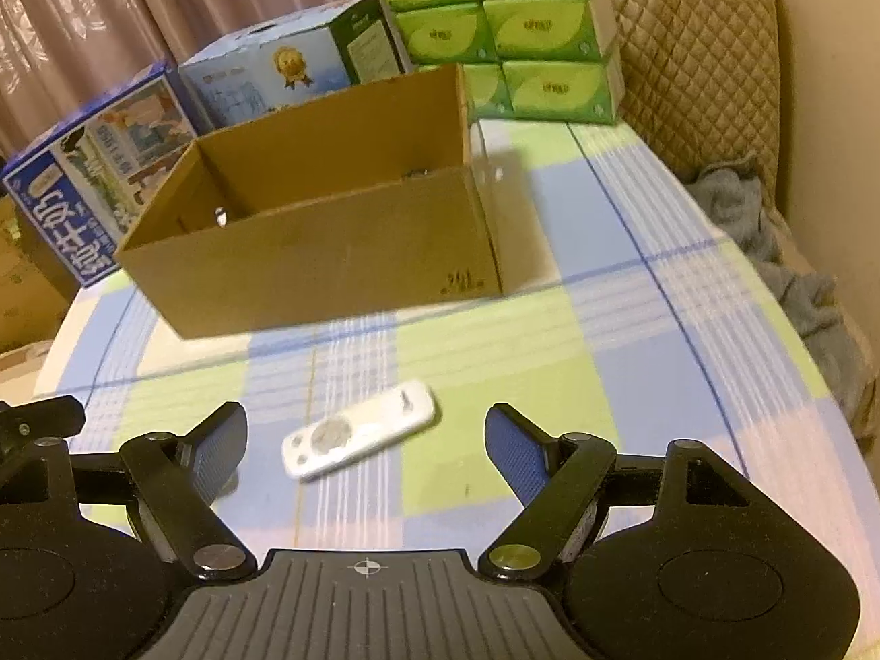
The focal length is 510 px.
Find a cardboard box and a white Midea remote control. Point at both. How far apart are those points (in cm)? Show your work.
Cardboard box: at (354, 201), depth ≈ 35.1 cm
White Midea remote control: at (376, 422), depth ≈ 34.4 cm
Offset across the image ≈ 15.6 cm
Depth offset = 35.1 - 34.4 = 0.7 cm
Straight-line distance = sqrt(offset across the image^2 + depth offset^2) = sqrt(15.6^2 + 0.7^2) = 15.6 cm
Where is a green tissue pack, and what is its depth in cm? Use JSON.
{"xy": [560, 24], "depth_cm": 45.5}
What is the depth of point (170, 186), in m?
0.514
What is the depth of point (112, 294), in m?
0.637
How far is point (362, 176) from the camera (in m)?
0.577
